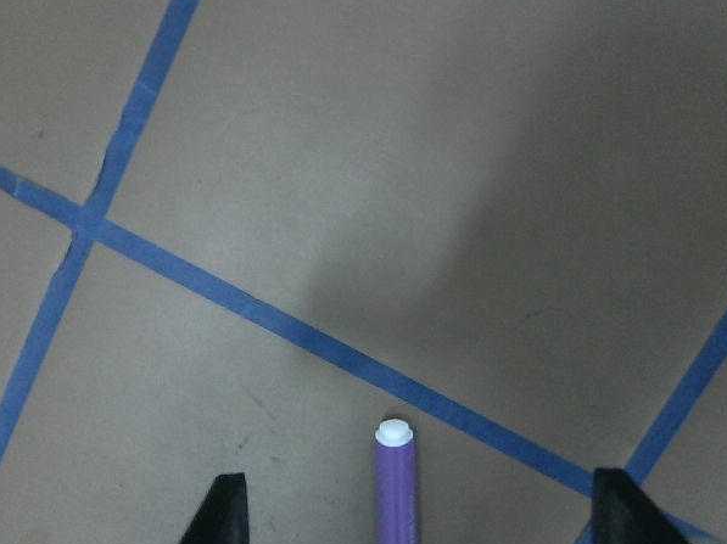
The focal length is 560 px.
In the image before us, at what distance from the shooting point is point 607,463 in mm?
226

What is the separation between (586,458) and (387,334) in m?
0.095

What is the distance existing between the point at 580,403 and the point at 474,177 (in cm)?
9.9

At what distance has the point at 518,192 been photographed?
8.35 inches

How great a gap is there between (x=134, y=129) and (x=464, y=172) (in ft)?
0.417

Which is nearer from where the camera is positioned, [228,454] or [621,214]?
[621,214]

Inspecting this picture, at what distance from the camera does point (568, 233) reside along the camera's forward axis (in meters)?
0.213

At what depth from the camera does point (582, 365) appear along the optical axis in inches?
8.68

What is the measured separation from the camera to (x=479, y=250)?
217 millimetres

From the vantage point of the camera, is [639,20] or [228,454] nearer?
[639,20]

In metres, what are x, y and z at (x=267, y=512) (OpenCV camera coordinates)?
(-0.041, 0.104, 0.242)

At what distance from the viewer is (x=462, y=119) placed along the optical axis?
8.24 inches

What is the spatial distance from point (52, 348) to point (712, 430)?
270 mm

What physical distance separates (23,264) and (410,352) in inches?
6.34

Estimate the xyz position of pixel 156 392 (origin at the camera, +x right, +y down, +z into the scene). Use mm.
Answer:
(-86, 50, 236)

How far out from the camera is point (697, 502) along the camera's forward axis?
0.742 feet

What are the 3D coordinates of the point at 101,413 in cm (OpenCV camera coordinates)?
(-11.1, 6.0, 23.9)

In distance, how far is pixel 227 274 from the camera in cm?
22.6

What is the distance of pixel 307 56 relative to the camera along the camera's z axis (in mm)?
210

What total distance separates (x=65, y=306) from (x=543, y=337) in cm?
19.3
